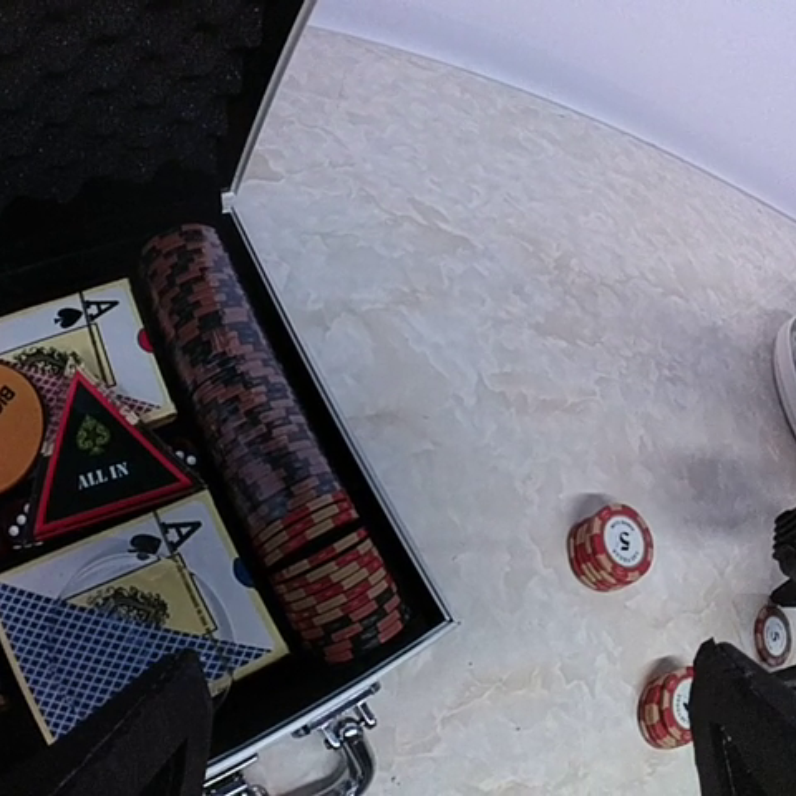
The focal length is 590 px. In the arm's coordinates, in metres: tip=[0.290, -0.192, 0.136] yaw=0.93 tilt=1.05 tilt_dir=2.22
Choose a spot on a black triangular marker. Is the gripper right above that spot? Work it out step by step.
Black triangular marker: pixel (108, 471)
Going straight down, the gripper lands at: (317, 696)
Gap right in the image ~ -0.078 m
Gap up in the image ~ 0.068 m
Image right, in the arm's axes = (cos(yaw), sin(yaw)) = (cos(0.93), sin(0.93)) = (0.598, 0.802)
Image up, in the arm's axes = (-sin(yaw), cos(yaw)) = (-0.802, 0.598)
Move = gap right * image right + gap up * image up = -0.078 * (0.598, 0.802) + 0.068 * (-0.802, 0.598) = (-0.101, -0.022) m
Goal = tip + move = (0.290, -0.192) + (-0.101, -0.022) = (0.189, -0.214) m
Distance to move = sqrt((-0.101)**2 + (-0.022)**2) = 0.103 m
Lined up (within 0.02 m)? 0.103 >= 0.02, so no
